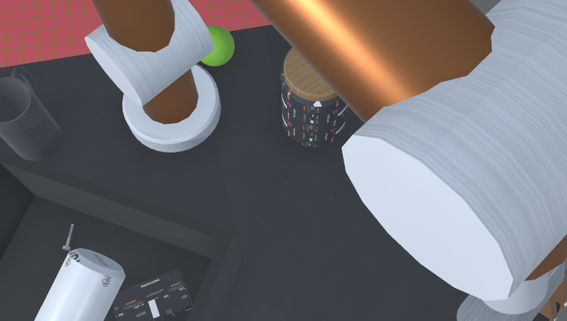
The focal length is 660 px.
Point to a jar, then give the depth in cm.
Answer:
(309, 104), 77.7 cm

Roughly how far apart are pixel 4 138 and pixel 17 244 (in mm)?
136

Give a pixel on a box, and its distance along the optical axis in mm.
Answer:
[153,299], 791 mm

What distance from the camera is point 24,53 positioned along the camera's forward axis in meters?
1.850

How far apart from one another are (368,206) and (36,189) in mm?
603

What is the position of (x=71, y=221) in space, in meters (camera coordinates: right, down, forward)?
(-0.275, 0.078, 0.852)

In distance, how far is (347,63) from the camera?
299mm

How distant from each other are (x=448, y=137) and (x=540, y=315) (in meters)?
0.294

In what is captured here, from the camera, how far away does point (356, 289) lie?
0.816m

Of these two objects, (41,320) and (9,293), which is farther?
(9,293)

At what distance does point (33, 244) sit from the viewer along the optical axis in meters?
0.841

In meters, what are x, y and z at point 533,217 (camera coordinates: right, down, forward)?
(0.099, 0.022, 0.261)

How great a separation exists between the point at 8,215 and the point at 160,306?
224 mm

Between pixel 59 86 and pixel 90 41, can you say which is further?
pixel 59 86

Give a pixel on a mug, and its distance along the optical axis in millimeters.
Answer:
(30,126), 815 millimeters

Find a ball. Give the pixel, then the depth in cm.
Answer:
(220, 47), 89.7 cm

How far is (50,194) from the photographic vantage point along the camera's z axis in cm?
82.8

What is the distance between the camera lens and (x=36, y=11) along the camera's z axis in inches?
74.99

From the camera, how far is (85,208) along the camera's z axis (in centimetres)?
83.0

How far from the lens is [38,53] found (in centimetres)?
184.8

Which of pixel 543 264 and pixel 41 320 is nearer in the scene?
pixel 543 264
